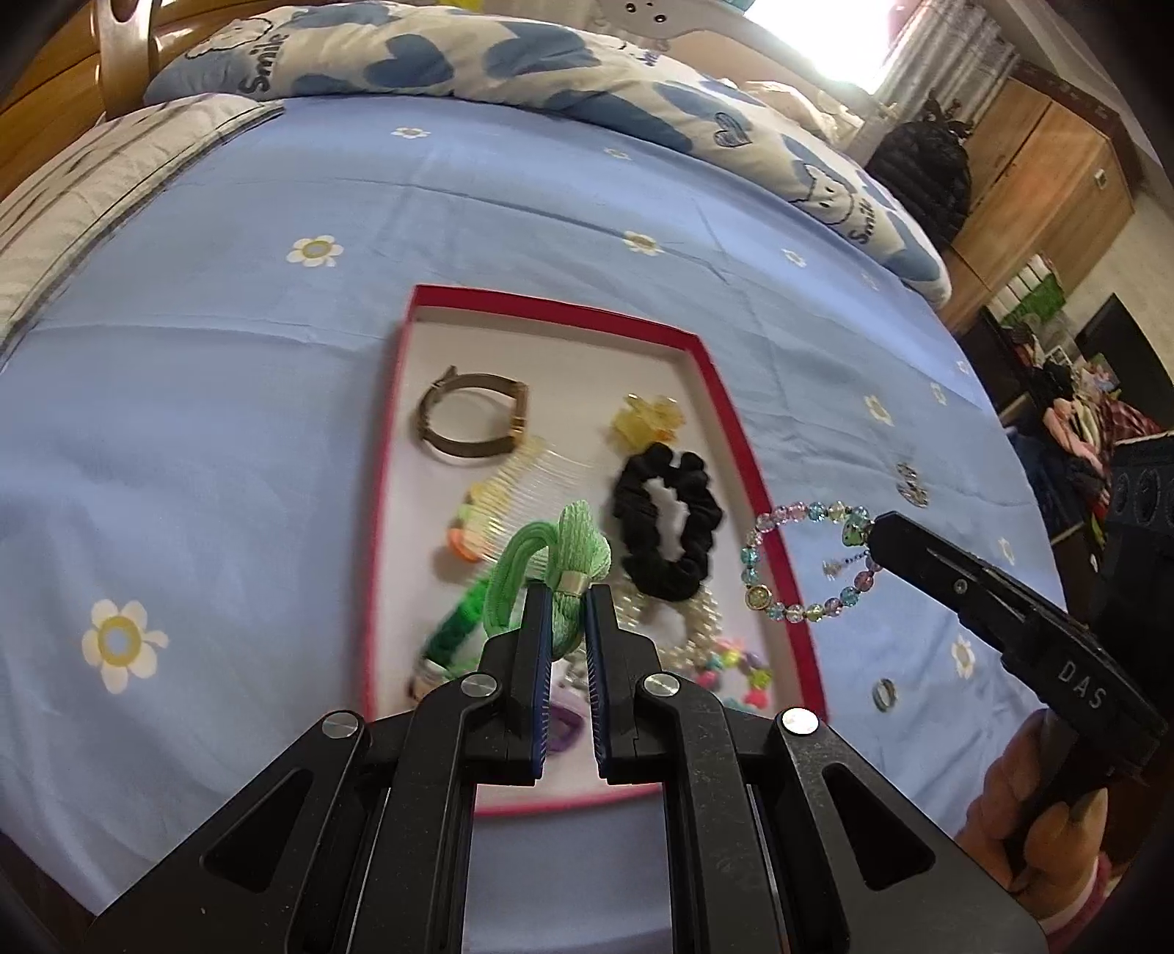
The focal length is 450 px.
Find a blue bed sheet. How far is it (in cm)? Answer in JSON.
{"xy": [219, 410], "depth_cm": 19.6}
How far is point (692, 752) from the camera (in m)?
0.062
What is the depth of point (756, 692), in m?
0.205
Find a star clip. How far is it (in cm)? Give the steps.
Position in the image: (650, 420)
Opposite edges: (631, 451), (663, 397)
Size in the image = √((663 - 631)² + (451 - 397)²) = 63 px
Actual size ≈ 3.9 cm
Distance from the camera = focal length × actual size / size in the image = 450 × 3.9 / 63 = 27.9 cm
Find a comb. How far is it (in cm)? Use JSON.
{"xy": [513, 483], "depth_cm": 23.1}
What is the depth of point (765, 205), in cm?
68.1
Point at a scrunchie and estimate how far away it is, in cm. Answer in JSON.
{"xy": [668, 529], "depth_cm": 22.3}
